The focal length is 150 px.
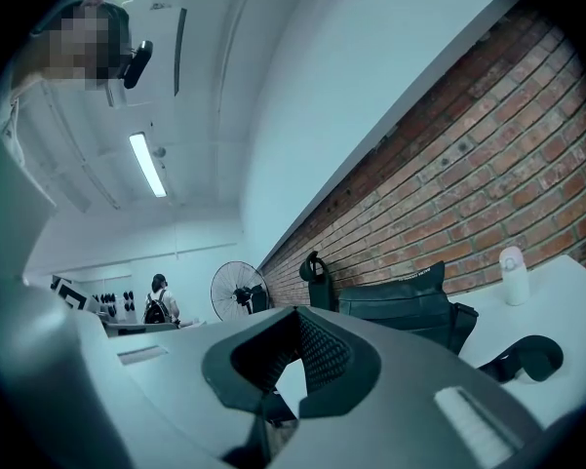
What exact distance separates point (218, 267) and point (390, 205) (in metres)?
2.88

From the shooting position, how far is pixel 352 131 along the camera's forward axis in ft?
1.64

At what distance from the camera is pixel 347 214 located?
78.4 centimetres

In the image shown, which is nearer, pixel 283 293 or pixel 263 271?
pixel 283 293

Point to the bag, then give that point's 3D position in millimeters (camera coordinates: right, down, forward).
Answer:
(398, 305), at (222, 152, 251)

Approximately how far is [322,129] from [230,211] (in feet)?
9.48

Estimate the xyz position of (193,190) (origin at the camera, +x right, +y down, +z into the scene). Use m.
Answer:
(-1.915, -0.839, 2.476)

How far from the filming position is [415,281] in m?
0.24

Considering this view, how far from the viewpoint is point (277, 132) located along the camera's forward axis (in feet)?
3.54

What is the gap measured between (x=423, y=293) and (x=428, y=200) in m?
0.40

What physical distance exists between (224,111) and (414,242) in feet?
7.47

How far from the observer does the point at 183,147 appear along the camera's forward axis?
1.65m

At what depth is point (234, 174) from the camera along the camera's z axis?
2.46 metres

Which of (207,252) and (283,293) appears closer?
(283,293)

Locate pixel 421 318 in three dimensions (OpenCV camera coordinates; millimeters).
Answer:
(235, 156, 193)

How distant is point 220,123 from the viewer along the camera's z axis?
1.56 m

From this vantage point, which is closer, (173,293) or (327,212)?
(327,212)

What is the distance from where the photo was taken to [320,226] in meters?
1.02
